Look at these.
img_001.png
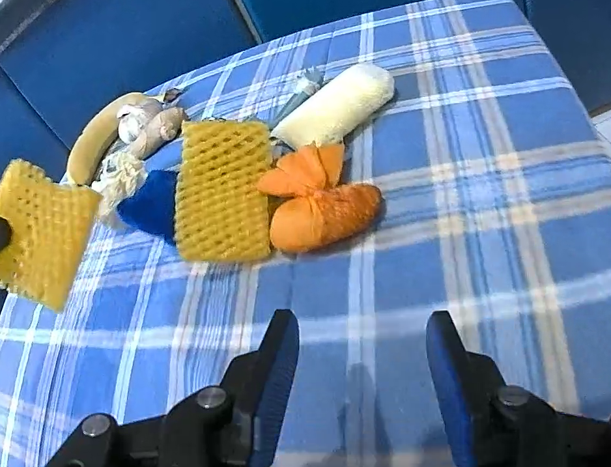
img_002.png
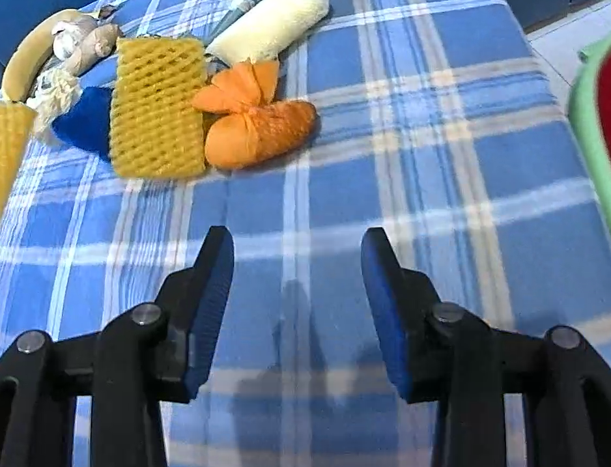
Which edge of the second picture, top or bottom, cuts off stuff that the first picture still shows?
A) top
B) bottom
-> A)
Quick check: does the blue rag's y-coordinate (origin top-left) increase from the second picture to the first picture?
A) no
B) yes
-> B)
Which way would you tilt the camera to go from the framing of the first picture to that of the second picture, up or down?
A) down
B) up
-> A)
